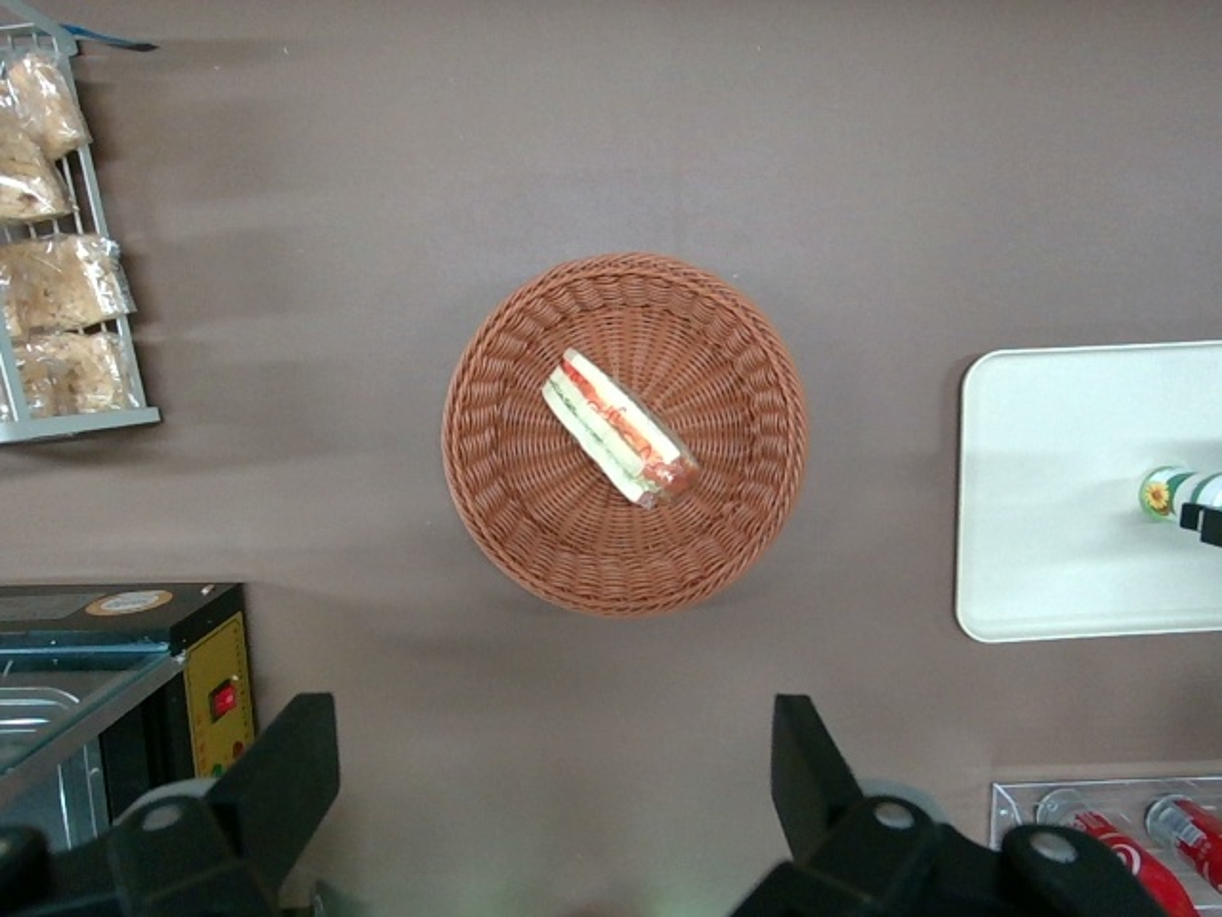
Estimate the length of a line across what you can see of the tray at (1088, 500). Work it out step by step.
Physical size ~ 25.6 cm
Edges: (1088, 346), (1088, 637)
Apparent size = 637 - 346 = 291 px
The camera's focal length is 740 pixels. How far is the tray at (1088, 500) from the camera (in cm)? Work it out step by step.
Distance from the camera = focal length * physical size / apparent size = 740 * 25.6 / 291 = 65.1 cm
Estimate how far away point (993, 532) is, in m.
0.641
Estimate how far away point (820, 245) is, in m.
0.605
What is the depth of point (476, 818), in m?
0.675
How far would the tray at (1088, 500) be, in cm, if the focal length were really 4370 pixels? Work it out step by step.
Distance from the camera = focal length * physical size / apparent size = 4370 * 25.6 / 291 = 384.4 cm
